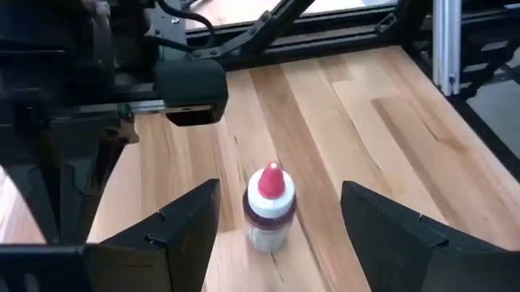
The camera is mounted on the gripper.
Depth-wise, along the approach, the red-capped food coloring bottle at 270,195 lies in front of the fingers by 3.8 centimeters.
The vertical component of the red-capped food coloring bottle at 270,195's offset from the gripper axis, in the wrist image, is 2.2 centimeters down.
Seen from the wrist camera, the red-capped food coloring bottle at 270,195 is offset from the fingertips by 0.6 centimeters left.
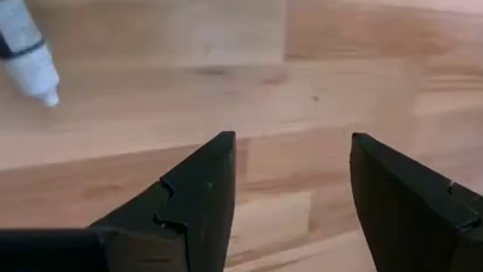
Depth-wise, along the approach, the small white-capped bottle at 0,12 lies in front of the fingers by 4.5 centimeters.
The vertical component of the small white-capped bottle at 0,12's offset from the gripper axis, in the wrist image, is 3.2 centimeters up.
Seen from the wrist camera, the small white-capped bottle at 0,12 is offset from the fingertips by 10.8 centimeters left.
